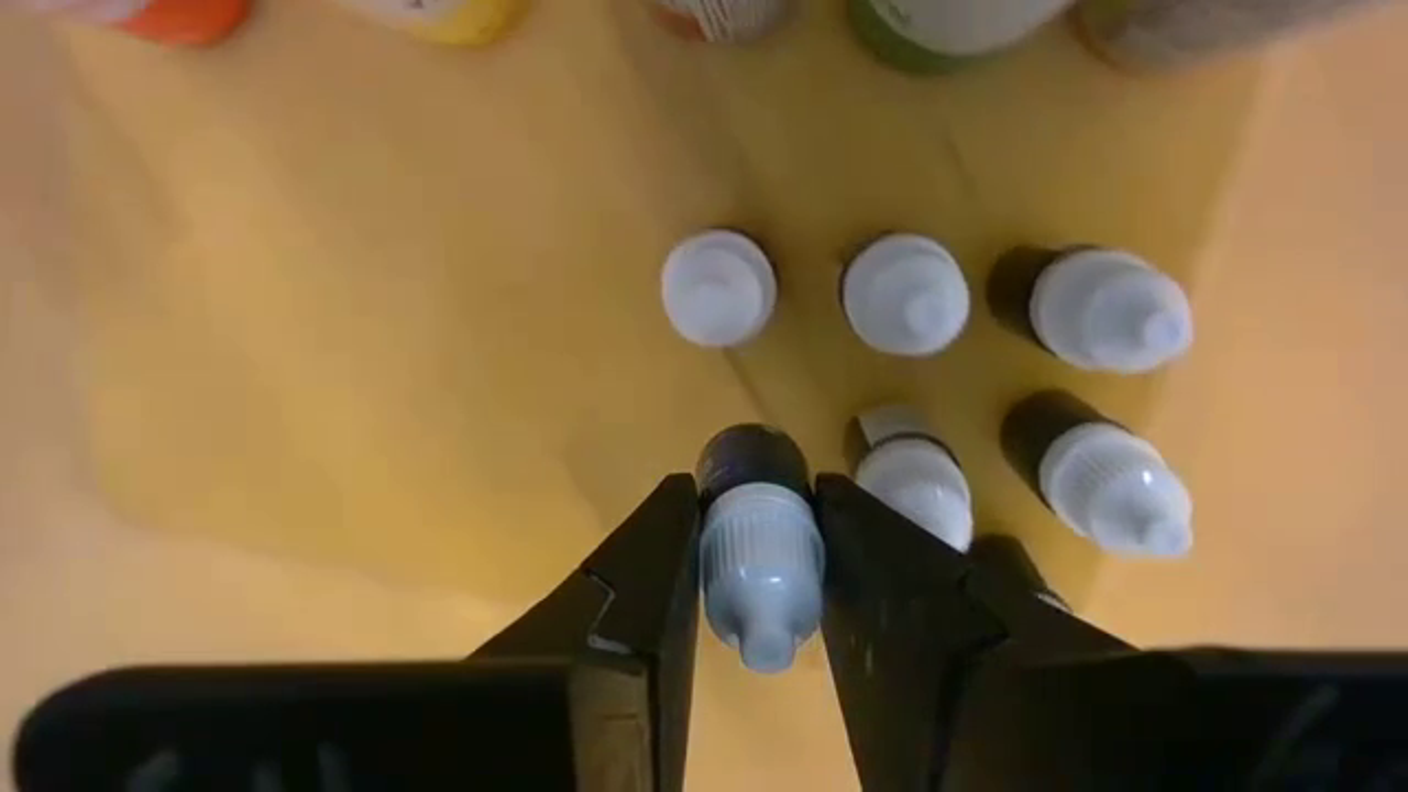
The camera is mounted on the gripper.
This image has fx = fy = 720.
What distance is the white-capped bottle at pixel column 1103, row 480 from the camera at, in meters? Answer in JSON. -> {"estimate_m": 0.104}
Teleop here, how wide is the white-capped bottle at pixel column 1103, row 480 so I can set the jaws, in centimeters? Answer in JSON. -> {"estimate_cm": 1.7}
